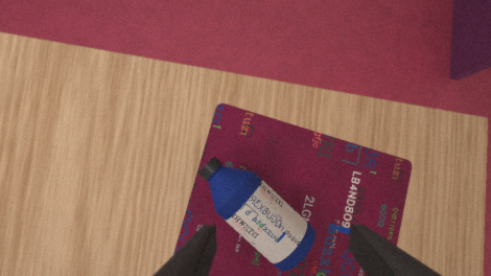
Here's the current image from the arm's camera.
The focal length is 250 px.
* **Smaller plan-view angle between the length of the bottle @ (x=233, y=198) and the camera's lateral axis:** 43 degrees
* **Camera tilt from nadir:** 11 degrees
